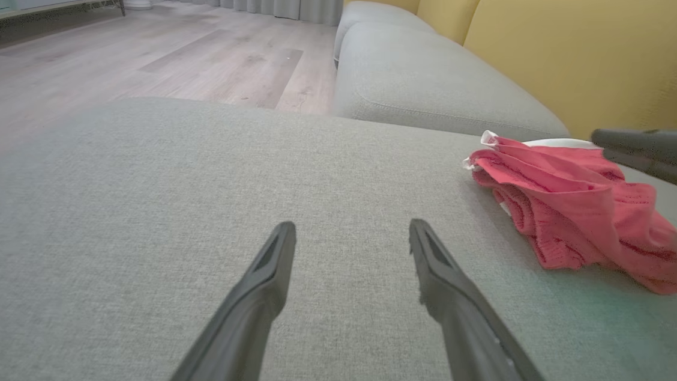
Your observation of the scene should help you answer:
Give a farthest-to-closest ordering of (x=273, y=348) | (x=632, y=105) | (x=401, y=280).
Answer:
(x=632, y=105), (x=401, y=280), (x=273, y=348)

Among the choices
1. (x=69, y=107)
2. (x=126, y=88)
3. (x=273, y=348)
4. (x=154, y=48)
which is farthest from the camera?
(x=154, y=48)

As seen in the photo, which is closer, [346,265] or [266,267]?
[266,267]

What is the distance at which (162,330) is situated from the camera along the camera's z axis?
16.5 cm

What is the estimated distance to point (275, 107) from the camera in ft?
4.480

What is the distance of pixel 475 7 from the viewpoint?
1.492m

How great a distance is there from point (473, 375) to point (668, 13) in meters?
0.903

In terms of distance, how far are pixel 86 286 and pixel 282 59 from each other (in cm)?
210.3

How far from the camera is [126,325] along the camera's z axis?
0.542ft

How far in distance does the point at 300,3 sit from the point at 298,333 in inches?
155.07

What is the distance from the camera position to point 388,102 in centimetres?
63.9

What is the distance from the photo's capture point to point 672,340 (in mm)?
191

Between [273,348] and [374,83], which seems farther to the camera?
[374,83]

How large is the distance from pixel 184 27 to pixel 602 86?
2743 mm

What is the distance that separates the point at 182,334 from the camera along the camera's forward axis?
165 mm

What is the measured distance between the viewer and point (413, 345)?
0.568ft

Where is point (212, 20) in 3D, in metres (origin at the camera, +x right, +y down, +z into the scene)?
(-1.172, -1.583, 2.793)

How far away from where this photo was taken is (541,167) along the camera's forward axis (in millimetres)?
241

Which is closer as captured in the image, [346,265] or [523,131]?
[346,265]

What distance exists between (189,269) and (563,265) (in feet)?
0.910

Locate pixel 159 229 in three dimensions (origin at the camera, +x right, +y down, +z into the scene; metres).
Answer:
(-0.133, 0.029, 0.220)

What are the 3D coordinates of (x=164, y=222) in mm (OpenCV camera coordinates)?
(-132, 24, 225)

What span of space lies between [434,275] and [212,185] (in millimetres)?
233
